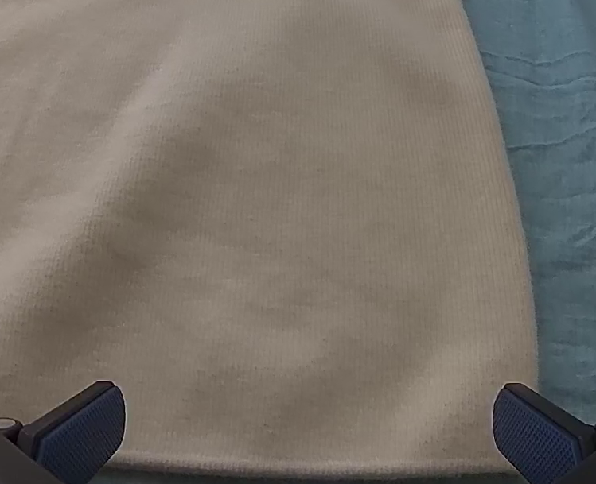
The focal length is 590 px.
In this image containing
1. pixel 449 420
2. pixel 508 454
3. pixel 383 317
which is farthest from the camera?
pixel 383 317

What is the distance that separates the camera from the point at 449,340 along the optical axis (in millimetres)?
177

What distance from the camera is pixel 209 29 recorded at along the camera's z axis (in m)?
0.26

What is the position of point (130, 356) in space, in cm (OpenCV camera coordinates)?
(-5.4, 3.7, 18.2)

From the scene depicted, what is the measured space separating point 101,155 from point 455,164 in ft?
0.45

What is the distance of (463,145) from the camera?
21.4 cm

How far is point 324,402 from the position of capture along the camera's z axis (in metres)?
0.17

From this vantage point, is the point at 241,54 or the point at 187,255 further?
the point at 241,54

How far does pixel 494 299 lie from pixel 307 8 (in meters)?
0.16

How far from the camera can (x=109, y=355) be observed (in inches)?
7.19

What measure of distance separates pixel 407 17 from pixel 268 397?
179 mm

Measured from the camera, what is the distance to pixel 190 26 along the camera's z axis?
0.848ft

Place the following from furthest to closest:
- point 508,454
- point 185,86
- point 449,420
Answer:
point 185,86
point 449,420
point 508,454

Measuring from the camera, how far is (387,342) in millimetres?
179

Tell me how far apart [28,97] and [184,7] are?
3.38 inches

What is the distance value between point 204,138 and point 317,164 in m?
0.04

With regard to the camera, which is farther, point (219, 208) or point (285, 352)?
point (219, 208)

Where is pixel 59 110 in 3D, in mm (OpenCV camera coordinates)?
(-105, -58, 241)

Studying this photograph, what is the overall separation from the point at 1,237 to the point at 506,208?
189 mm

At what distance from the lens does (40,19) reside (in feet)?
0.90

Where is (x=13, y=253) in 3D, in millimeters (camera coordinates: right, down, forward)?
(-107, 4, 203)

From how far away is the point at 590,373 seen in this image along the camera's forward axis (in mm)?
172

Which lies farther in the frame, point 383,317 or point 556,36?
point 556,36
